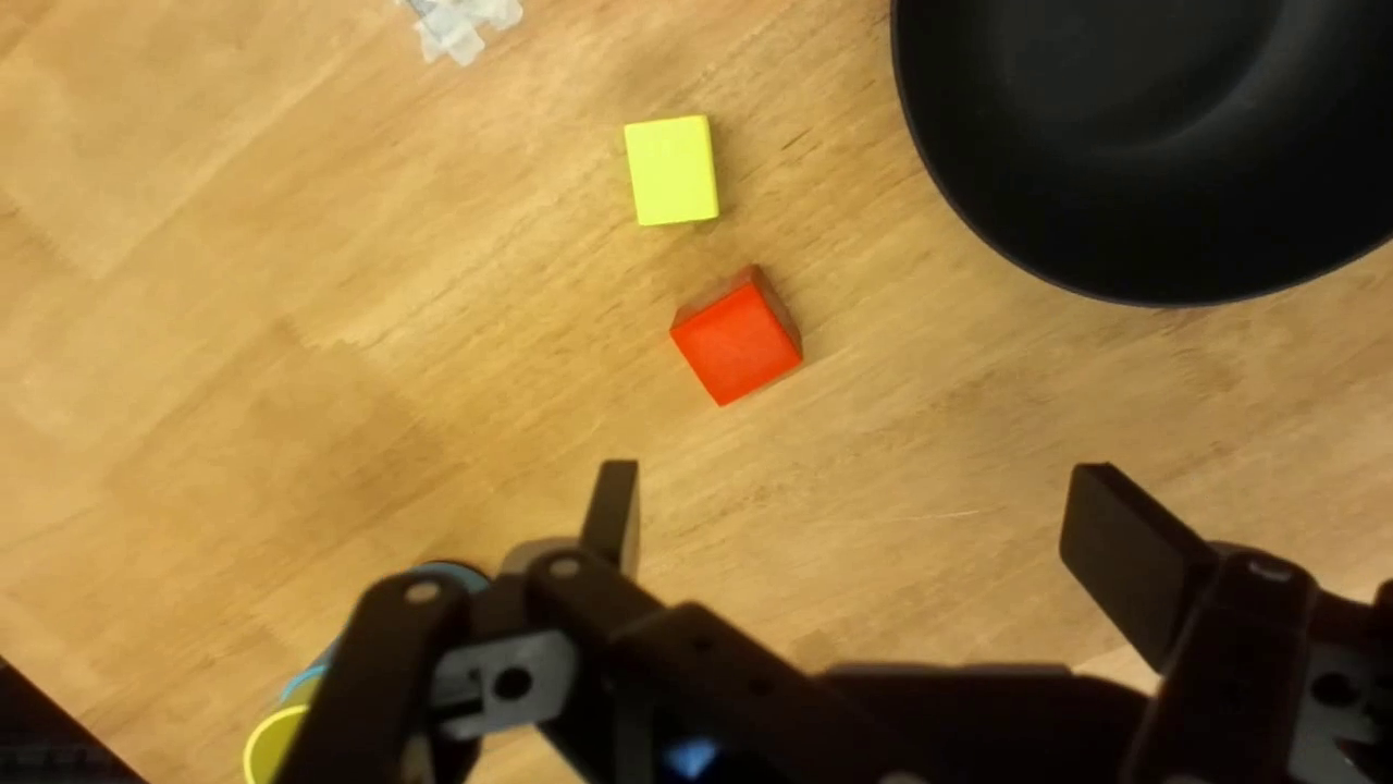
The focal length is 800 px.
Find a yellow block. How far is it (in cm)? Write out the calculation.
Position in the image: (669, 143)
Edge pixels: (665, 120), (678, 222)
Apparent size = √((678 - 665)² + (222 - 120)²) = 103 px
Actual size ≈ 3.3 cm
Depth = focal length · actual size / apparent size = 800 · 3.3 / 103 = 25.6 cm
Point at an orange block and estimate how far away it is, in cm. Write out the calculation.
Position in the image: (737, 335)
Edge pixels: (691, 366), (785, 308)
Apparent size = √((785 - 691)² + (366 - 308)²) = 110 px
Actual size ≈ 4.0 cm
Depth = focal length · actual size / apparent size = 800 · 4.0 / 110 = 29.1 cm
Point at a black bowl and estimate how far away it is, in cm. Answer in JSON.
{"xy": [1154, 134], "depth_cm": 27.4}
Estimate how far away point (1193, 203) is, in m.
0.266
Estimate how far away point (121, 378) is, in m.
0.354
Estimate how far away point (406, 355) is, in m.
0.336
